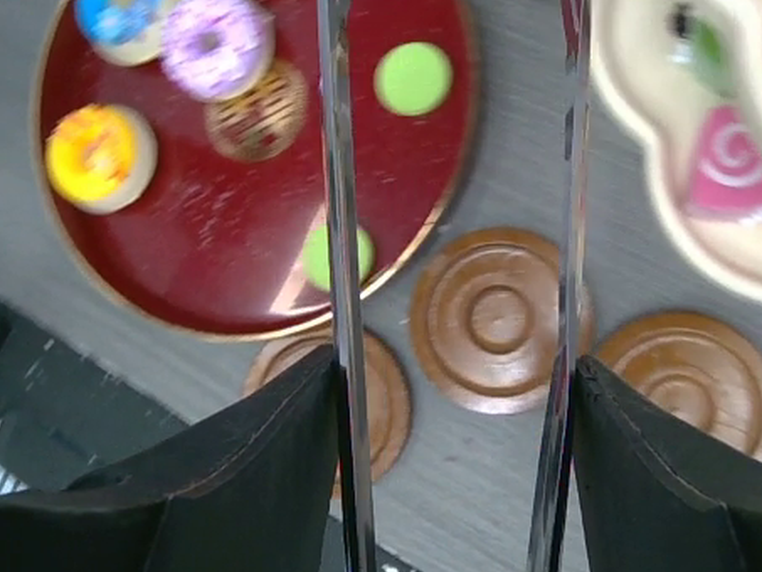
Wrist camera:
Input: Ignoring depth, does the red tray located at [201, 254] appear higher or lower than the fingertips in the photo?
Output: higher
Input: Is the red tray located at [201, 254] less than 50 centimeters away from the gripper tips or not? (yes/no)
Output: yes
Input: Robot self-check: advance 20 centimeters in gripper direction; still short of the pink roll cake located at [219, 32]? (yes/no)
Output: yes
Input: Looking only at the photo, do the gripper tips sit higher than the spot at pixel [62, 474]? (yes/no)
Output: yes
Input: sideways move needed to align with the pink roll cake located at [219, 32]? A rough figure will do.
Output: left 0.15 meters
